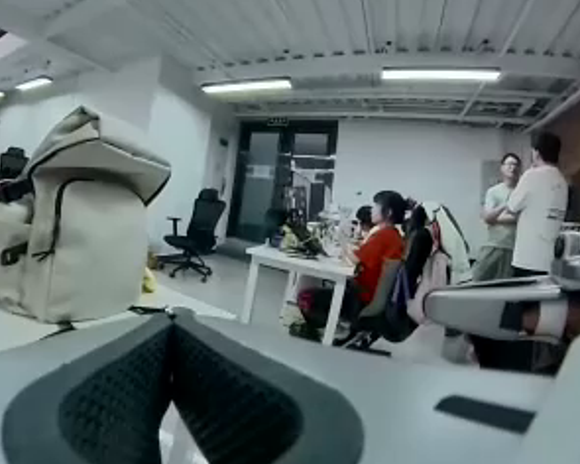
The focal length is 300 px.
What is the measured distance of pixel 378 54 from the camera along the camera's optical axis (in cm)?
319.9

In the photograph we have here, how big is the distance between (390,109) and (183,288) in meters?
3.90

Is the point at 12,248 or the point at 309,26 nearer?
the point at 12,248

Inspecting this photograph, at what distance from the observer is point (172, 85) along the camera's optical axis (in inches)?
133.86

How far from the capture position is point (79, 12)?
1912 mm

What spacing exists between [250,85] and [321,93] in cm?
126.8

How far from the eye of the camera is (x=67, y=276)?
0.40 metres

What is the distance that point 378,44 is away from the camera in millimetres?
3005

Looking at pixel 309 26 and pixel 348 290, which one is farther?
pixel 309 26

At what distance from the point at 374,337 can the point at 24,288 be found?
6.937 ft

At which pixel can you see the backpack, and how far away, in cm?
(69, 244), 40.0 cm

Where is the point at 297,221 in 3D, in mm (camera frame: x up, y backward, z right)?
(63, -1831, 47)

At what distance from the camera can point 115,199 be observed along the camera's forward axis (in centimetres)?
50.1

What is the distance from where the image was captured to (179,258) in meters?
3.80

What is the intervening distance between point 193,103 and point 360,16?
255.9 cm

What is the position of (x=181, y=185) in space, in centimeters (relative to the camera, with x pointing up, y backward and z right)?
(63.5, -396.7, -148.7)

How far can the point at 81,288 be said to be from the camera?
0.43 m

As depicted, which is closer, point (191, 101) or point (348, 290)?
point (348, 290)
